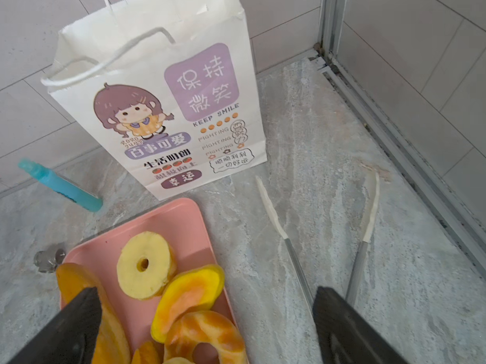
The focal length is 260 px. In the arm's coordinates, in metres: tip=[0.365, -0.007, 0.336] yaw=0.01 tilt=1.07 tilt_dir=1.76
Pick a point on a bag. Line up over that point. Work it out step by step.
Bag: at (151, 78)
Spot straight below the gripper: (274, 329)
Offset right in the picture ≈ -0.075 m
Offset up in the picture ≈ 0.199 m
Picture right, in the arm's axes = (cos(yaw), sin(yaw)) = (cos(0.01), sin(0.01)) = (1.000, 0.010)
Picture up, in the arm's axes = (-sin(yaw), cos(yaw)) = (-0.010, 1.000)
Move = offset right · picture right + offset up · picture up = -0.075 · (1.000, 0.010) + 0.199 · (-0.010, 1.000) = (-0.077, 0.198) m
Goal = tip + move = (0.365, -0.007) + (-0.077, 0.198) = (0.288, 0.191) m
Distance to move = √((-0.077)² + 0.198²) = 0.212 m
Lined up before moving (within 0.02 m)? 0.212 ≥ 0.02, so no
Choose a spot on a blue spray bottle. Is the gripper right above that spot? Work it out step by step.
Blue spray bottle: at (36, 170)
Spot straight below the gripper: (274, 329)
Offset right in the picture ≈ -0.313 m
Offset up in the picture ≈ 0.191 m
Picture right, in the arm's axes = (cos(yaw), sin(yaw)) = (cos(0.01), sin(0.01)) = (1.000, 0.010)
Picture up, in the arm's axes = (-sin(yaw), cos(yaw)) = (-0.010, 1.000)
Move = offset right · picture right + offset up · picture up = -0.313 · (1.000, 0.010) + 0.191 · (-0.010, 1.000) = (-0.315, 0.188) m
Goal = tip + move = (0.365, -0.007) + (-0.315, 0.188) = (0.050, 0.181) m
Distance to move = √((-0.315)² + 0.188²) = 0.367 m
Lined up (within 0.02 m)? 0.367 ≥ 0.02, so no
